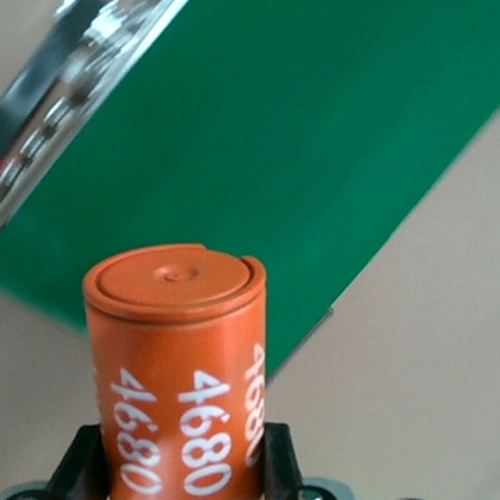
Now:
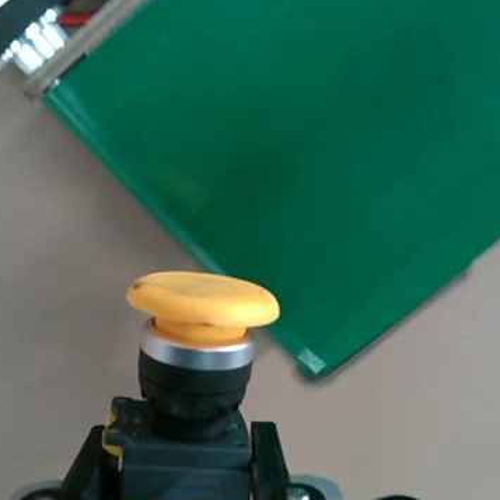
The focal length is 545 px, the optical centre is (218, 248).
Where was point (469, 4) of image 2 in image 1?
[284, 132]
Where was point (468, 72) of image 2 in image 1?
[296, 177]
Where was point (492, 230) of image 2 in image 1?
[344, 280]
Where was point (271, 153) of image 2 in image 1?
hidden
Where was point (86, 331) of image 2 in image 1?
[46, 407]
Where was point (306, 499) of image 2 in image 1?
on the gripper
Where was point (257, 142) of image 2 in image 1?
hidden
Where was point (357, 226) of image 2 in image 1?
hidden
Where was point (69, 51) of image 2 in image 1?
out of view
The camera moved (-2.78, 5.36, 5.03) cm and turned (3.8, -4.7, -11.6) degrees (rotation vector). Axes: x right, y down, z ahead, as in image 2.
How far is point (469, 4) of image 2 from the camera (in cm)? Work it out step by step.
Same point in image 1: (284, 132)
Lens distortion: small
With the camera's turn undone = (284, 132) rotated by (-3.8, 4.7, 11.6) degrees = (347, 188)
Parallax in y = 188 − 4 = 184 px
Pixels from centre = 188 − 248 = -60 px
Depth = (focal length × move down − pixels from centre × move ahead) / parallax = (545 × 5.36 − (-60) × 5.03) / 184 = (2921.2 − (-301.8)) / 184 = 3223 / 184 = 17.5 cm
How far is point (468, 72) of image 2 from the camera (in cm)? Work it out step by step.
Same point in image 1: (296, 177)
Lens distortion: small
With the camera's turn undone = (296, 177) rotated by (-3.8, 4.7, 11.6) degrees = (351, 234)
Parallax in y = 234 − 72 = 162 px
Pixels from centre = 234 − 248 = -14 px
Depth = (focal length × move down − pixels from centre × move ahead) / parallax = (545 × 5.36 − (-14) × 5.03) / 162 = (2921.2 − (-70.42)) / 162 = 2991.62 / 162 = 18.5 cm
